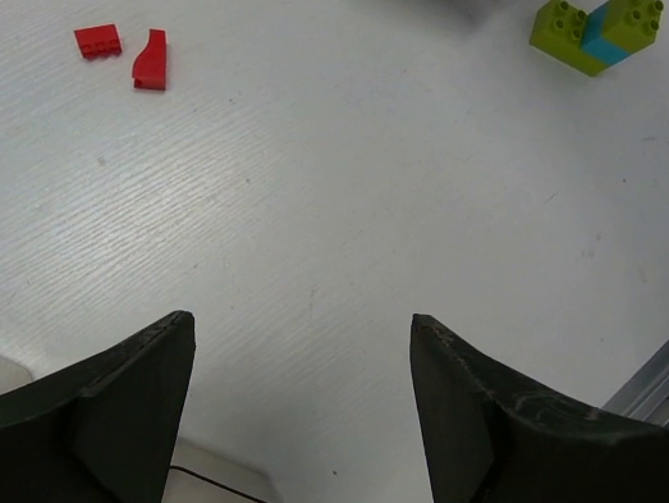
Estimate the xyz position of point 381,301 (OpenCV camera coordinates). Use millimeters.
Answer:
(32, 34, 347)

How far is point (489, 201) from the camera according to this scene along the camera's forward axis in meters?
0.38

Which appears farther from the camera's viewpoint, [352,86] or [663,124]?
[663,124]

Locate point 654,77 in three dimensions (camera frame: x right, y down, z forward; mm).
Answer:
(275, -149, 442)

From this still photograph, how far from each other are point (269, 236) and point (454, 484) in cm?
24.7

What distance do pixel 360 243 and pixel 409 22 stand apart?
0.17 m

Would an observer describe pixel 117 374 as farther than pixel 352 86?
No

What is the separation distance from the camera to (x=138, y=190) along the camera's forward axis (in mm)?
308

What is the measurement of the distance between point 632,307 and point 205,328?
33.7cm

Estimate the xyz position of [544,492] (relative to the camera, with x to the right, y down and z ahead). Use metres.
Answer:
(0.025, 0.029, 0.060)

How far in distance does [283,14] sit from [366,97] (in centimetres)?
8.0

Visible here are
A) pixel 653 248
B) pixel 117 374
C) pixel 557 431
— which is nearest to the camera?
pixel 557 431

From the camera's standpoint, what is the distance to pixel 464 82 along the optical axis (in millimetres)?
385

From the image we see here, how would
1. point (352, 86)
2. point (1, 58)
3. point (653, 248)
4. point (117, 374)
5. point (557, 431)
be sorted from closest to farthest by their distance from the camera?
point (557, 431) → point (117, 374) → point (1, 58) → point (352, 86) → point (653, 248)

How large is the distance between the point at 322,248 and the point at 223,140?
0.10 metres

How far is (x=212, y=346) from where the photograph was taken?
31.1 cm

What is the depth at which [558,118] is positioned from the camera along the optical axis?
40.7 cm

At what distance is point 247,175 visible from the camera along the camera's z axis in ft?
1.08

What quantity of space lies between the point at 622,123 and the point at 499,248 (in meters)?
0.16

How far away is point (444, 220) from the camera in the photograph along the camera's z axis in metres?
0.37

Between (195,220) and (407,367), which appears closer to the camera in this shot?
(195,220)

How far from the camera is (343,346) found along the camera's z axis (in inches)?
13.21

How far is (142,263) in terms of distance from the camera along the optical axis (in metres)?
0.30
